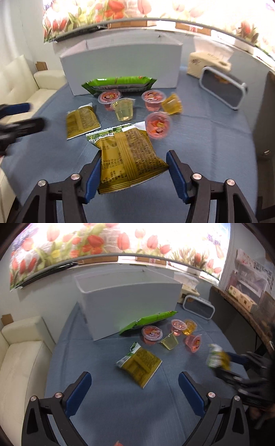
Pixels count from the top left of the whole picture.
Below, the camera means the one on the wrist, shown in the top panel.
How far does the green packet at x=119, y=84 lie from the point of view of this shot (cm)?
Close to 23.8 cm.
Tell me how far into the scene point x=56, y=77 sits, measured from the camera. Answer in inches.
Its depth is about 30.5 in.
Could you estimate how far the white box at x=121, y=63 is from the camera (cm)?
Roughly 25.8 cm.
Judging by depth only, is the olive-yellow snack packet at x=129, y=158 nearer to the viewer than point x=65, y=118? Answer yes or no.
Yes
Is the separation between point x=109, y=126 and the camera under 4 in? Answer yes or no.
No
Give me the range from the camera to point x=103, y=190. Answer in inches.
Roughly 3.3 in from the viewpoint.
